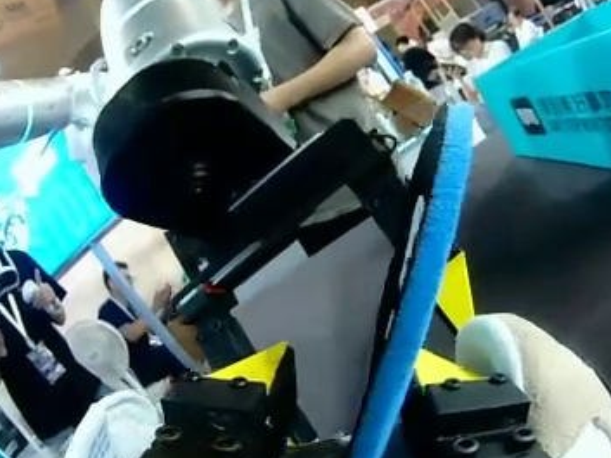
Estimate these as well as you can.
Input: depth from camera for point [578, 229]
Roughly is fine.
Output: 10 inches.
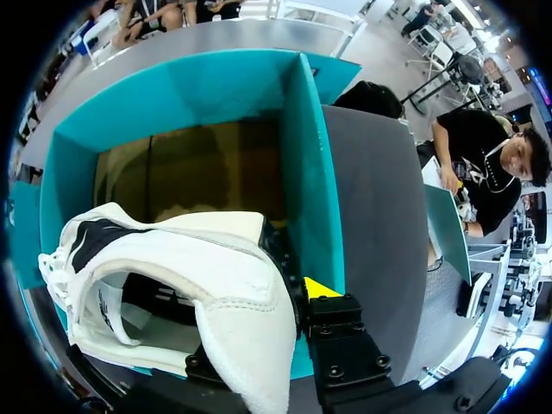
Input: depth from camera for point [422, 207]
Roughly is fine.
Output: 13 inches.
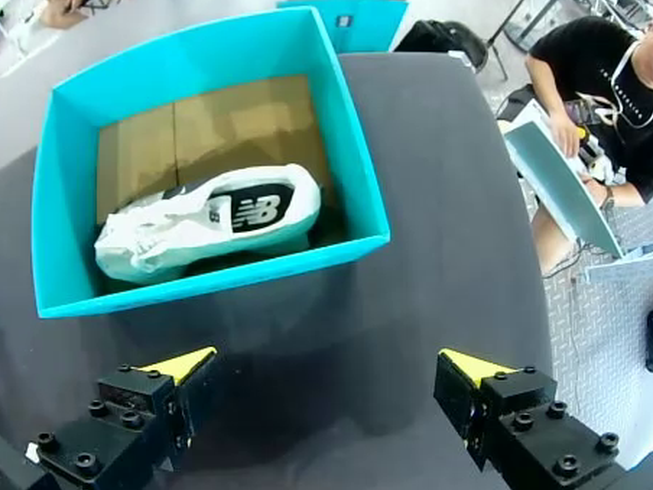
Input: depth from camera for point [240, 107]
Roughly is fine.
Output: 16 inches.
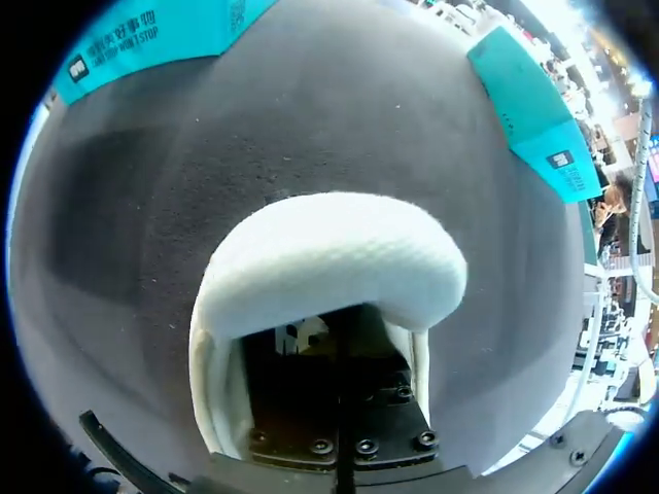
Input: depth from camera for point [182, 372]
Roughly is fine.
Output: 4 inches.
